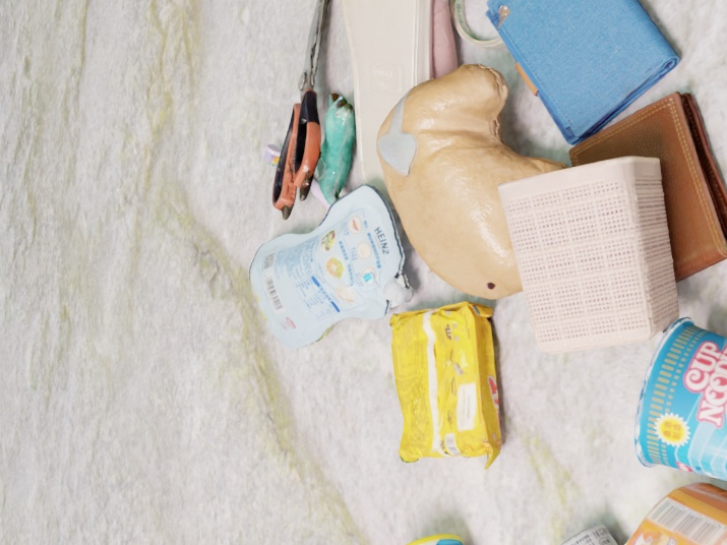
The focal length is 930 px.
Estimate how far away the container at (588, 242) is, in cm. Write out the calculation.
Opposite edges: (576, 166), (612, 346)
True size ≈ 11.8 cm
Apparent size = √((612 − 576)² + (346 − 166)²) = 184 px
Distance from the camera = focal length × true size / apparent size = 930 × 11.8 / 184 = 59.6 cm
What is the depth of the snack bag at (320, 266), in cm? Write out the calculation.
Opposite edges: (263, 315), (399, 233)
True size ≈ 14.2 cm
Apparent size = √((399 − 263)² + (315 − 233)²) = 159 px
Distance from the camera = focal length × true size / apparent size = 930 × 14.2 / 159 = 83.1 cm
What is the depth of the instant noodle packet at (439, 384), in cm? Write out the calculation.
Opposite edges: (474, 303), (486, 467)
True size ≈ 13.1 cm
Apparent size = √((486 − 474)² + (467 − 303)²) = 164 px
Distance from the camera = focal length × true size / apparent size = 930 × 13.1 / 164 = 74.3 cm
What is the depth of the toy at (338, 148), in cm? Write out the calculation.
Opposite edges: (345, 98), (328, 204)
True size ≈ 9.8 cm
Apparent size = √((345 − 328)² + (204 − 98)²) = 107 px
Distance from the camera = focal length × true size / apparent size = 930 × 9.8 / 107 = 85.2 cm
